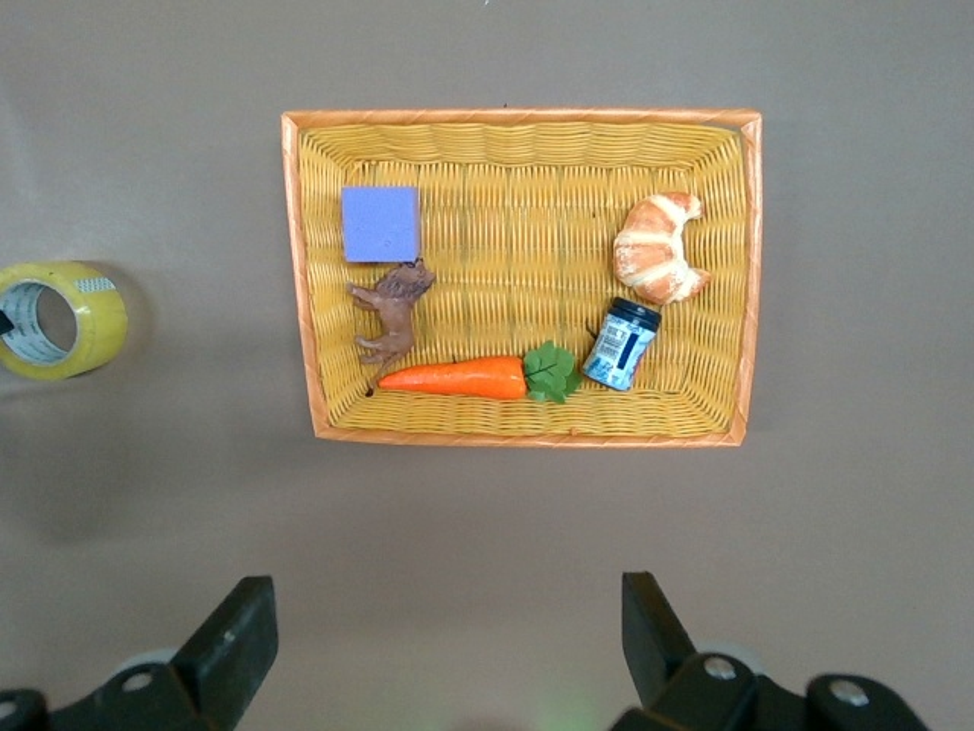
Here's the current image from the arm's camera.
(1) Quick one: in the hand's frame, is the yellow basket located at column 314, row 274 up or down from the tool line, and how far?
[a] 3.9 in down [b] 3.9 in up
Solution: b
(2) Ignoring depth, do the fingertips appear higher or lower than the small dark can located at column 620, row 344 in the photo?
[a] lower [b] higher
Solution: a
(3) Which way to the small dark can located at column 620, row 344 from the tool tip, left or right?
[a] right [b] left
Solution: a
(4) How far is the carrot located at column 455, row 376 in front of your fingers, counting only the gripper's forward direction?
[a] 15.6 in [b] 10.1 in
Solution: a
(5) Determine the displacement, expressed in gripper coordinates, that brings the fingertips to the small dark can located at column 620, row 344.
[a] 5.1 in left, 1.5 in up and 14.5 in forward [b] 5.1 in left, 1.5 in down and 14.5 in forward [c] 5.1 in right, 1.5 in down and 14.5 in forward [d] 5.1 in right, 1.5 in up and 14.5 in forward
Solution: d
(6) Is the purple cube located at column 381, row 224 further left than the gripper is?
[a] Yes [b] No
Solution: a
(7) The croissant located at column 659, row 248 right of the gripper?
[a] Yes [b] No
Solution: a
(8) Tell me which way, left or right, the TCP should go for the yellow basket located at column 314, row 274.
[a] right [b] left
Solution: b
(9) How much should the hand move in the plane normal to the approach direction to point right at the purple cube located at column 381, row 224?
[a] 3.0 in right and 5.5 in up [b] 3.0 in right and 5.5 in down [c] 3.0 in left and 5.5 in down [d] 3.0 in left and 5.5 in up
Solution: d
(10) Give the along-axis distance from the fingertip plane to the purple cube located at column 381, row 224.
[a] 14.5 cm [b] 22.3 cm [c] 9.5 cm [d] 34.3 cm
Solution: d
